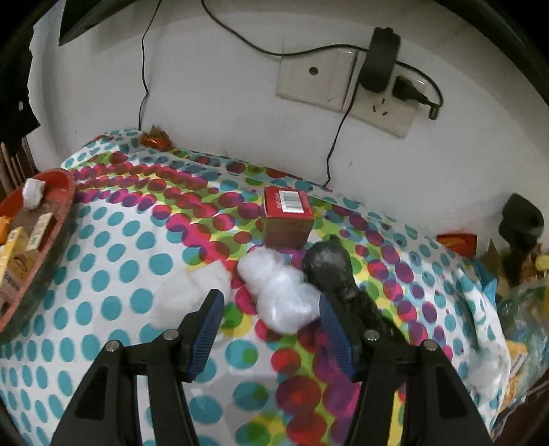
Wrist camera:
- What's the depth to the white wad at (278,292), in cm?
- 14.5 centimeters.
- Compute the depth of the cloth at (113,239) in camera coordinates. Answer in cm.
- 18.9 centimeters.
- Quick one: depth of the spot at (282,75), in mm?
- 204 millimeters.
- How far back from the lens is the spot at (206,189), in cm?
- 26.4 centimeters.
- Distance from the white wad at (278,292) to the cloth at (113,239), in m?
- 0.190 meters.
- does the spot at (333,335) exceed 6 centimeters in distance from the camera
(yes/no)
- Yes.
